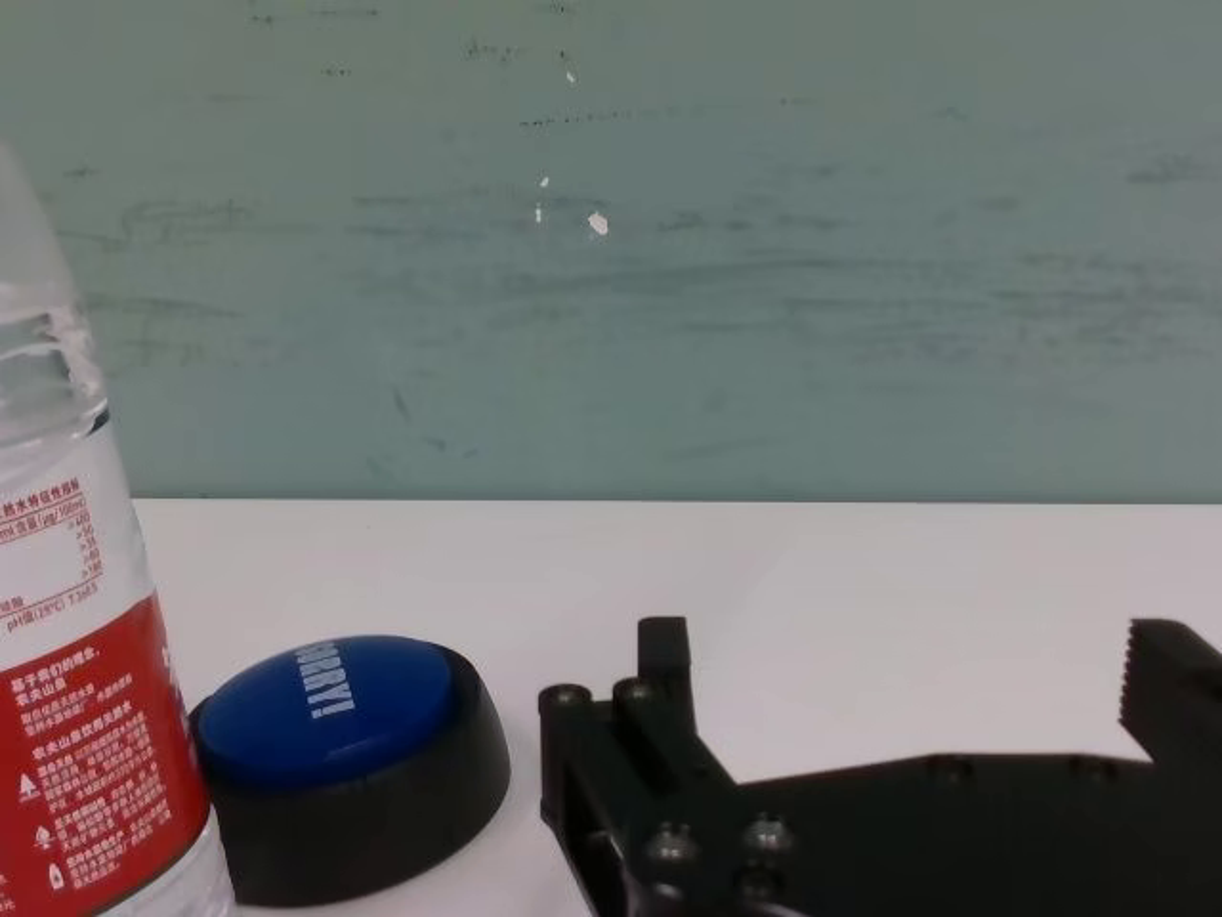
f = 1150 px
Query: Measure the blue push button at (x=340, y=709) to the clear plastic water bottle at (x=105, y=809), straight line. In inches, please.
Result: 3in.
